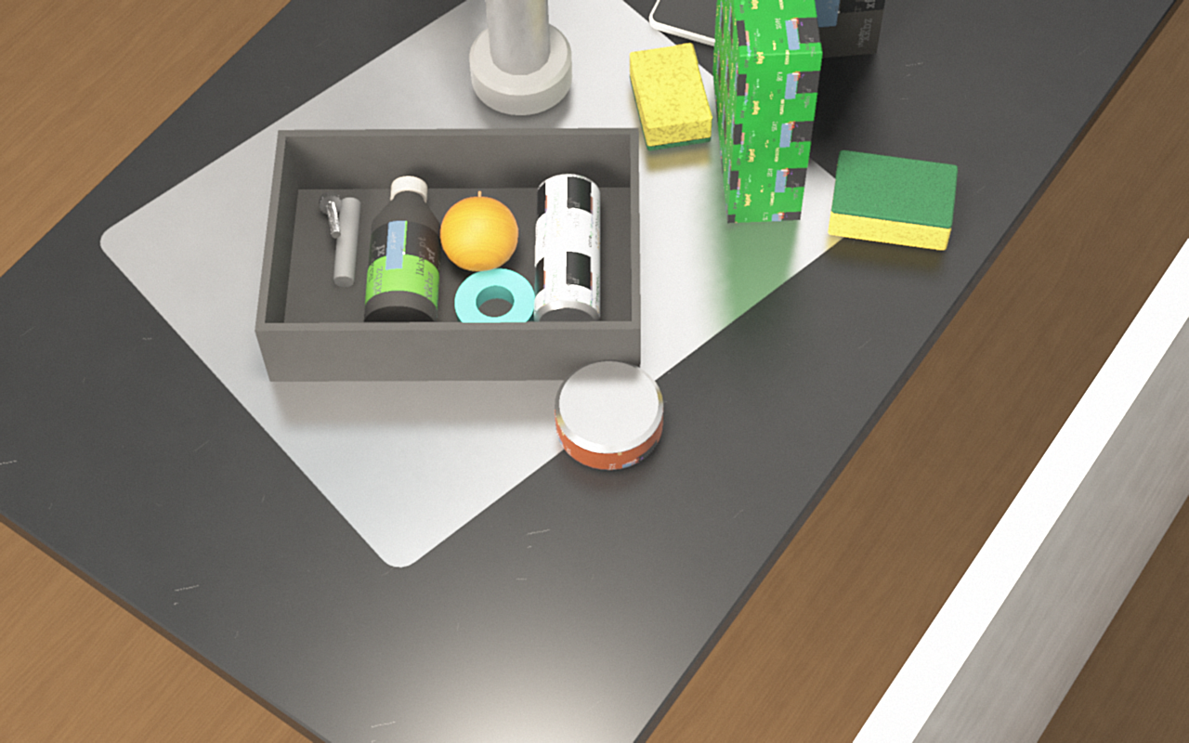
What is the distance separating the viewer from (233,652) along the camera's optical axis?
142.4 centimetres

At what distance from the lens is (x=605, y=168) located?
1622 millimetres

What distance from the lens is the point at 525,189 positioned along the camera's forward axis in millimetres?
1645

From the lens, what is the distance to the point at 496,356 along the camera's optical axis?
1.514 meters

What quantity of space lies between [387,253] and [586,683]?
38.7 centimetres

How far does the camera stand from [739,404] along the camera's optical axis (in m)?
1.532

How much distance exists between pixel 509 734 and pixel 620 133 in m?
0.508

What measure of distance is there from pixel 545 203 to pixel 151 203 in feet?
1.139

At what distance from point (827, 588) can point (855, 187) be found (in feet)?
2.362

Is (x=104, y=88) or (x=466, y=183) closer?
(x=466, y=183)

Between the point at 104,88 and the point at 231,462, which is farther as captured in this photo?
the point at 104,88

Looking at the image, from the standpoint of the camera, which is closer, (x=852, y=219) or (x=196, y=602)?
(x=196, y=602)

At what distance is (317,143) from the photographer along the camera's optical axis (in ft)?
5.232

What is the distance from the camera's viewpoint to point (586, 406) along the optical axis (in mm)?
1491

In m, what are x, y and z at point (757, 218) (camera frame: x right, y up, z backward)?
(0.138, 0.130, -1.622)

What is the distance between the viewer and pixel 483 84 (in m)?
1.672

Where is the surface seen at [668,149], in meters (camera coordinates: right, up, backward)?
(0.064, 0.193, -1.669)
